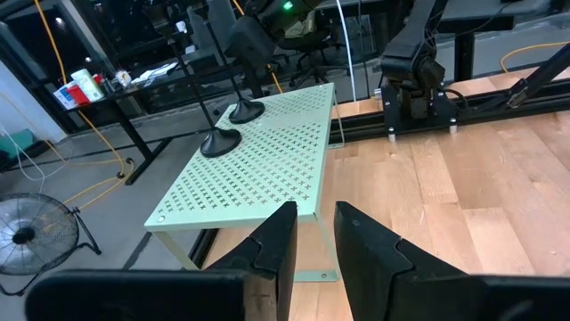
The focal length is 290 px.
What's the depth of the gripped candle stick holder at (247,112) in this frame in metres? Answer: The distance from the camera to the gripped candle stick holder at (247,112) is 0.51 metres.
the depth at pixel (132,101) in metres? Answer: Pixel (132,101) appears at a camera distance of 3.93 metres.
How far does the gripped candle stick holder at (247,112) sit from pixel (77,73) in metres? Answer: The segment joining pixel (77,73) and the gripped candle stick holder at (247,112) has a length of 2.20 metres.
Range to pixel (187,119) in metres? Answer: In camera coordinates, pixel (187,119) has a depth of 3.51 metres.
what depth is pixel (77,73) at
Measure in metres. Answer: Looking through the camera, pixel (77,73) is about 2.06 metres away.
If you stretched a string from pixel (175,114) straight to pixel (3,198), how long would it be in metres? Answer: The distance separating pixel (175,114) and pixel (3,198) is roughly 2.21 metres.
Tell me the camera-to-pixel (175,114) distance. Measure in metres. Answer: In this image, the depth of pixel (175,114) is roughly 3.76 metres.
